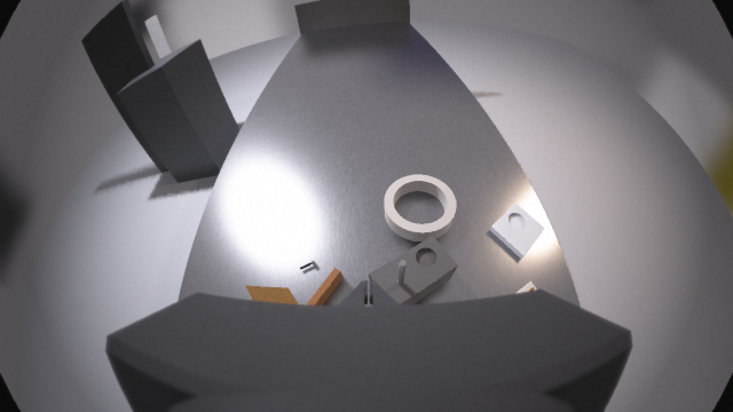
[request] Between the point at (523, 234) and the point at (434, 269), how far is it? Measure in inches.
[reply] approx. 6.4 inches
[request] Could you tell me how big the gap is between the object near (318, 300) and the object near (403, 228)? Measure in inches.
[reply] approx. 3.7 inches
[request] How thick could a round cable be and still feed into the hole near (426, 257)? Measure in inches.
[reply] approx. 0.9 inches
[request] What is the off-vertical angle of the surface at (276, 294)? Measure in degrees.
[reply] approx. 28 degrees
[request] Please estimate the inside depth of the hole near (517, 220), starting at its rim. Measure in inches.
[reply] approx. 0.2 inches
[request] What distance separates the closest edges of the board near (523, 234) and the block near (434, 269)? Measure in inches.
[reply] approx. 3.8 inches
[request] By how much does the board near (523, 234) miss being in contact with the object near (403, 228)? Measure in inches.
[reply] approx. 2.2 inches
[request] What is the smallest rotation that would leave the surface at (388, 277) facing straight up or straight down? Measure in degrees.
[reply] approx. 0 degrees
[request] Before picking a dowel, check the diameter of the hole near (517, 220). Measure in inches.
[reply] approx. 1.2 inches
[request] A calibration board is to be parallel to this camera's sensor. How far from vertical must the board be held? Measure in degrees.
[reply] approx. 53 degrees
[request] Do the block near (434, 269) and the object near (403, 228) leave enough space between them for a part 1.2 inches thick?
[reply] no
